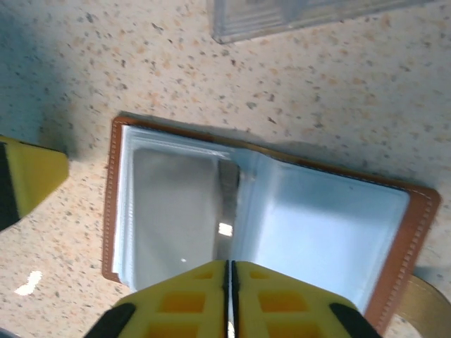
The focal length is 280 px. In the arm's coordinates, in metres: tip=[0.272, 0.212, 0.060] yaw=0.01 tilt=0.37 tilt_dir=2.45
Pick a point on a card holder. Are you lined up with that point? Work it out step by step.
Card holder: pixel (317, 232)
Where the gripper would land: (255, 224)
Offset right in the image ≈ 0.028 m
Offset up in the image ≈ -0.001 m
Image right, in the arm's axes = (cos(yaw), sin(yaw)) = (cos(0.01), sin(0.01)) = (1.000, 0.010)
Image up, in the arm's axes = (-sin(yaw), cos(yaw)) = (-0.010, 1.000)
Move = offset right · image right + offset up · image up = 0.028 · (1.000, 0.010) + (-0.001) · (-0.010, 1.000) = (0.028, -0.001) m
Goal = tip + move = (0.272, 0.212) + (0.028, -0.001) = (0.300, 0.211) m
Length of the move = √(0.028² + (-0.001)²) = 0.028 m
Lined up (within 0.02 m)? 0.028 ≥ 0.02, so no
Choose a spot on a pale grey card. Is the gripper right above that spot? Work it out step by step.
Pale grey card: pixel (176, 204)
Where the gripper would land: (255, 224)
Offset right in the image ≈ -0.040 m
Offset up in the image ≈ 0.007 m
Image right, in the arm's axes = (cos(yaw), sin(yaw)) = (cos(0.01), sin(0.01)) = (1.000, 0.010)
Image up, in the arm's axes = (-sin(yaw), cos(yaw)) = (-0.010, 1.000)
Move = offset right · image right + offset up · image up = -0.040 · (1.000, 0.010) + 0.007 · (-0.010, 1.000) = (-0.040, 0.007) m
Goal = tip + move = (0.272, 0.212) + (-0.040, 0.007) = (0.232, 0.219) m
Length of the move = √((-0.040)² + 0.007²) = 0.041 m
Lined up (within 0.02 m)? 0.041 ≥ 0.02, so no
